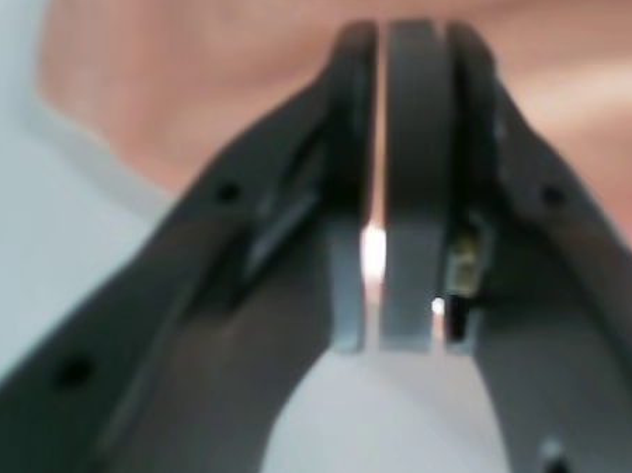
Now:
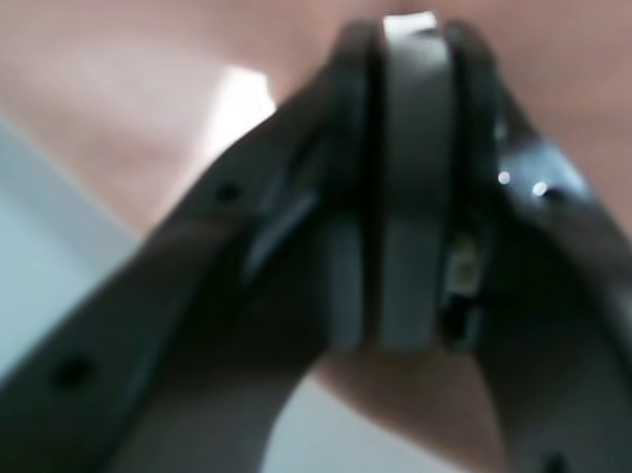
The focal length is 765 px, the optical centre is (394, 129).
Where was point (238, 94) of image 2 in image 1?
hidden
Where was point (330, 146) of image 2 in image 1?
on the gripper
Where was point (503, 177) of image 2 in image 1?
on the gripper
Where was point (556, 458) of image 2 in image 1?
on the gripper
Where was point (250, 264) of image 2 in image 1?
on the gripper
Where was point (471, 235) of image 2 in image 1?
on the gripper
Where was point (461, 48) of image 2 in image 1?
on the gripper
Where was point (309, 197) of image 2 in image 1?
on the gripper
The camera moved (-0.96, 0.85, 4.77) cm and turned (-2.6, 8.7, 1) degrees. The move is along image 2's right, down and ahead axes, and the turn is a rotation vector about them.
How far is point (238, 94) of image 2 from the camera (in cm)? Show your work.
In image 1: hidden, so can't triangulate
Estimated depth ≈ 12.1 cm
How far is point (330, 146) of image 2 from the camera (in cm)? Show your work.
In image 1: it moves with the camera, so can't triangulate
Estimated depth ≈ 9.3 cm
